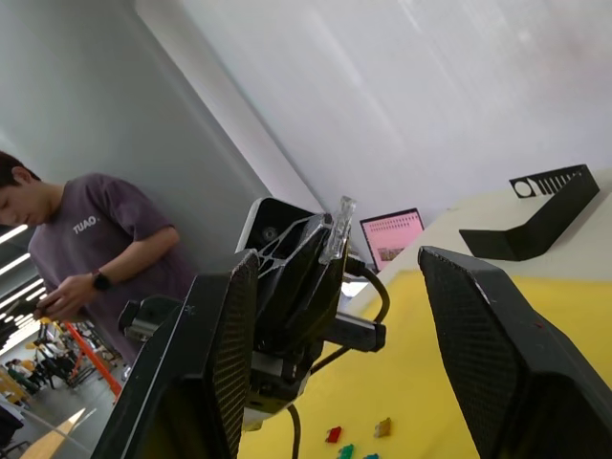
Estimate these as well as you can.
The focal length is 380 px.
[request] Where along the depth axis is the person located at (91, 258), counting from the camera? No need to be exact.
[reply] approx. 114 cm
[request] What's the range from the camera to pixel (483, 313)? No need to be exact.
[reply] approx. 7 cm
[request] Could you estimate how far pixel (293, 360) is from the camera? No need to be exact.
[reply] approx. 14 cm
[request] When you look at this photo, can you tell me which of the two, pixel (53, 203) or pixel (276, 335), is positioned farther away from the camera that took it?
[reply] pixel (53, 203)
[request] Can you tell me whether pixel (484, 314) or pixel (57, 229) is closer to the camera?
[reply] pixel (484, 314)
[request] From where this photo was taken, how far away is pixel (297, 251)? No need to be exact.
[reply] approx. 12 cm
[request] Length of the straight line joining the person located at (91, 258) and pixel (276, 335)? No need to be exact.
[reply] approx. 120 cm
